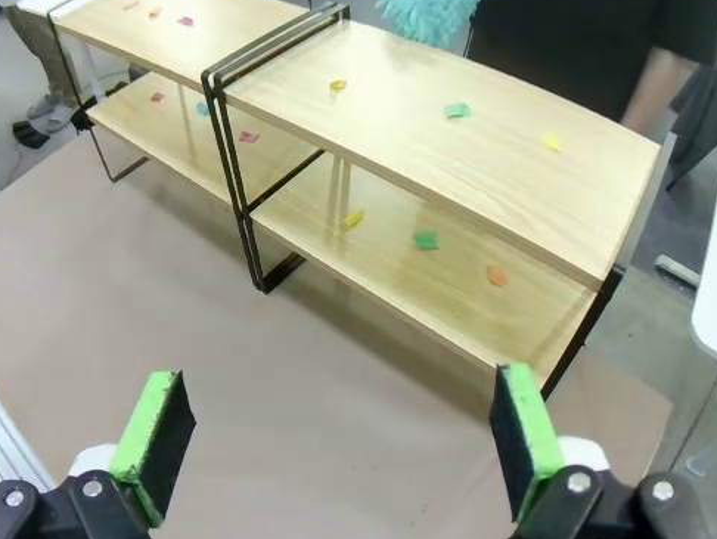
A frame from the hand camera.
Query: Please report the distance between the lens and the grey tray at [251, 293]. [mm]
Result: This photo doesn't show any grey tray.
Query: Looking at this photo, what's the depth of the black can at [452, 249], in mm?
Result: I'd need a view that shows the black can, and this one doesn't.
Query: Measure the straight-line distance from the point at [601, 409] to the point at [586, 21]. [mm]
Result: 548 millimeters
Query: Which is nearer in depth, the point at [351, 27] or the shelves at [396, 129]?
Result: the shelves at [396, 129]
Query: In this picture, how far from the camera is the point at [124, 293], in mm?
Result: 761 millimeters
